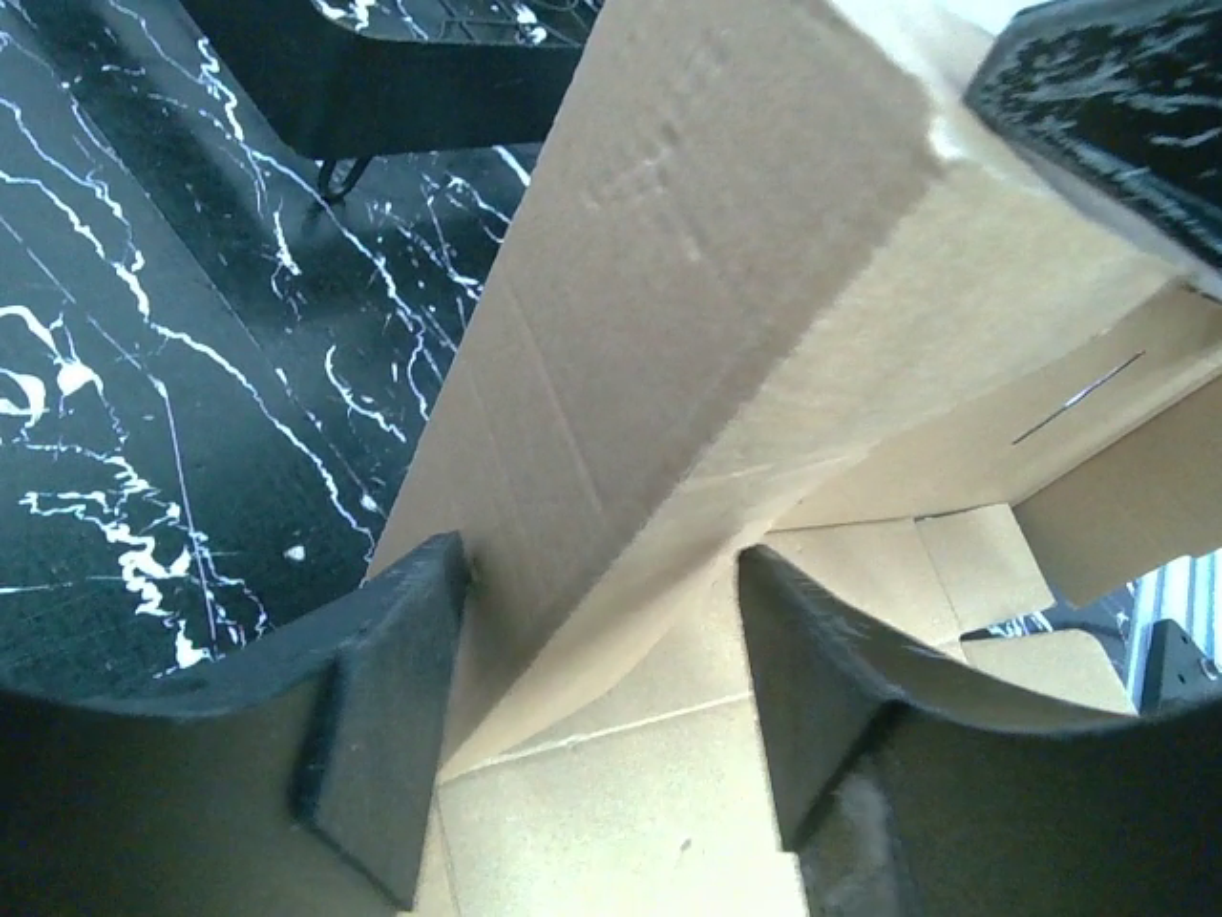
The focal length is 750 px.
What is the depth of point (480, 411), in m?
0.14
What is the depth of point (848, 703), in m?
0.08
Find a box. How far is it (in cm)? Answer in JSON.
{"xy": [791, 304], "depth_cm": 7.8}
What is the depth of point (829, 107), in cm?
7.3
